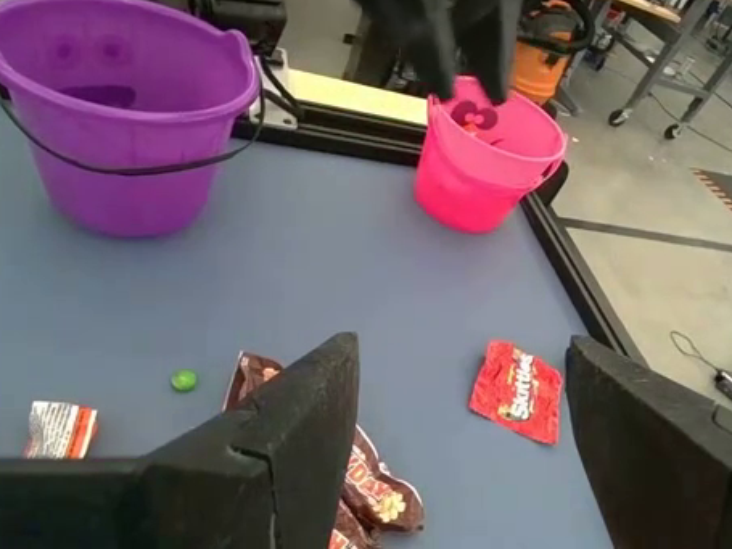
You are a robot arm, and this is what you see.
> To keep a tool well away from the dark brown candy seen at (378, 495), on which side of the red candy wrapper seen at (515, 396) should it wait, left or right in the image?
right
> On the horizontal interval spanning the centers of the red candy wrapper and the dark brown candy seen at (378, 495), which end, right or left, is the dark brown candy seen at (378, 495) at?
left
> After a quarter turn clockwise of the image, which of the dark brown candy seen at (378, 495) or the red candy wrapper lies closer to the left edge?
the dark brown candy
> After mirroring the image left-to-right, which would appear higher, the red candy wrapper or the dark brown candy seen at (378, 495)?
the red candy wrapper
